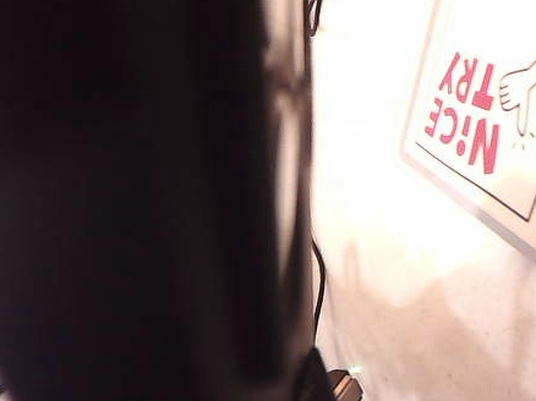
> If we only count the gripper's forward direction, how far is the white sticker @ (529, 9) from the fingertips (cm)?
11.7 cm in the pointing direction.
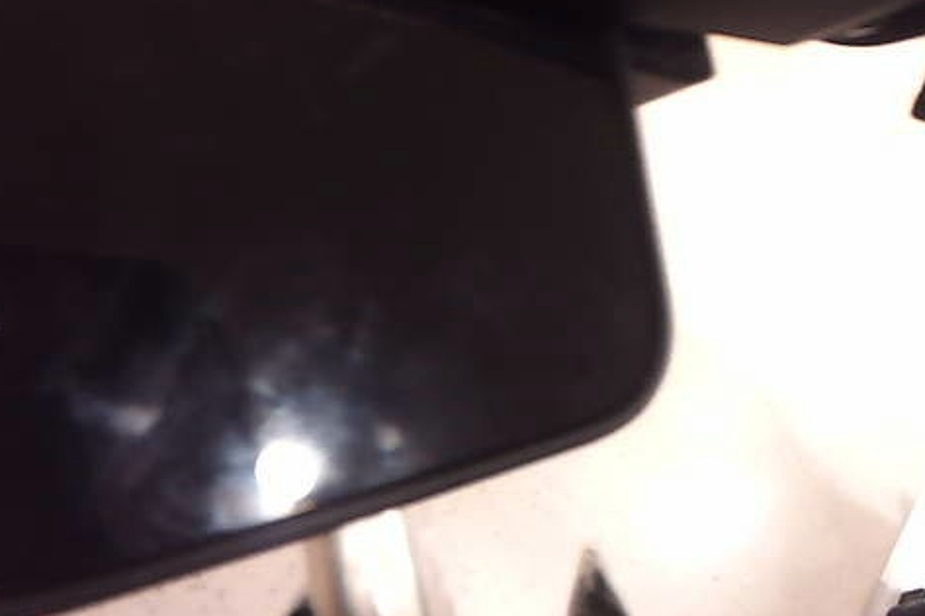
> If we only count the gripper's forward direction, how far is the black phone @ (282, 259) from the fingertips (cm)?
0.7 cm in the pointing direction.
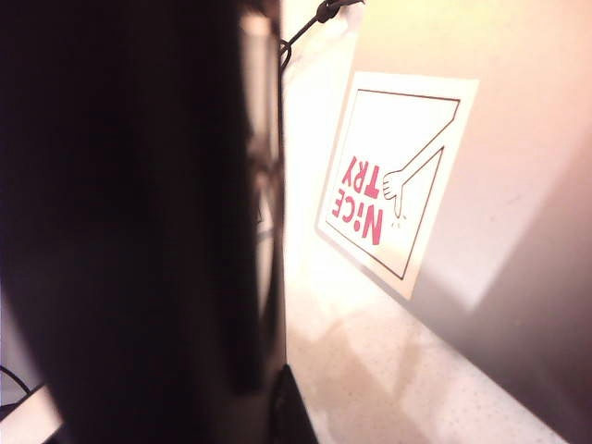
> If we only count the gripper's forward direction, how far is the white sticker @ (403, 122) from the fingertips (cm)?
12.3 cm in the pointing direction.
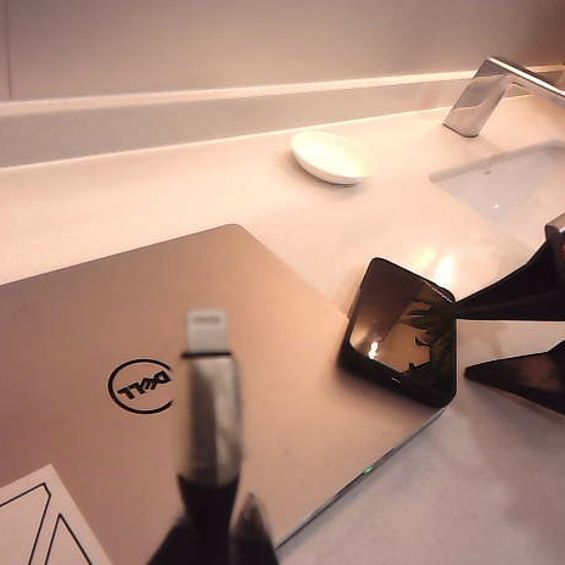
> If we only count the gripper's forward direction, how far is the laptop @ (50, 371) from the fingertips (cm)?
18.3 cm in the pointing direction.
